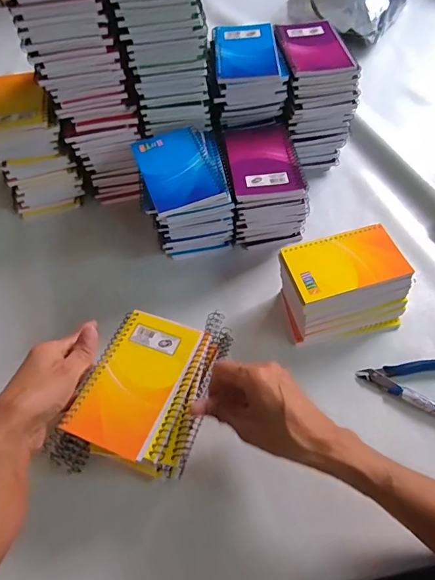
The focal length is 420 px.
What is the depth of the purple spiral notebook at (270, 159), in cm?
53.6
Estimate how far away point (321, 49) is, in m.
0.557
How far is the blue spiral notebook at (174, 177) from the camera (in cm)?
50.2
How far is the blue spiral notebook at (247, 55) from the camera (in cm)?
55.8
